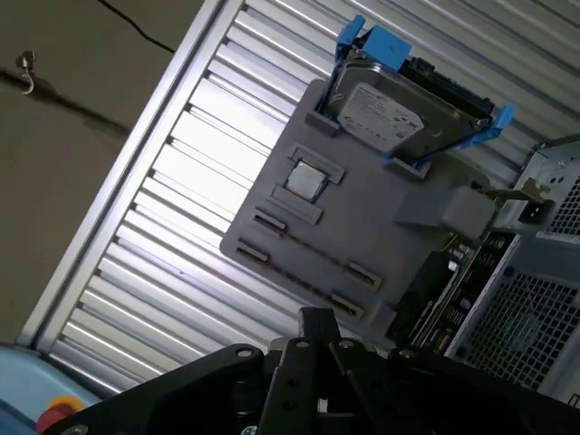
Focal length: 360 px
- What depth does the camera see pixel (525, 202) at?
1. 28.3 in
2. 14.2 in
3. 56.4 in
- 2
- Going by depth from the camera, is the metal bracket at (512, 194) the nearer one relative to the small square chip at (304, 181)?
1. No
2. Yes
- 2
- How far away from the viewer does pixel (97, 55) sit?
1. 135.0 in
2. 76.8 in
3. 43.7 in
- 3
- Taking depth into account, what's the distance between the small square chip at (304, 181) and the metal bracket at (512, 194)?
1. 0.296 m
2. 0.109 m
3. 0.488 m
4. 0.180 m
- 4
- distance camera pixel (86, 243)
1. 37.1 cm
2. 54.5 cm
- 1
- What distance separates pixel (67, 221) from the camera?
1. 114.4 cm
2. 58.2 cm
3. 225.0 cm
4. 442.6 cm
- 1
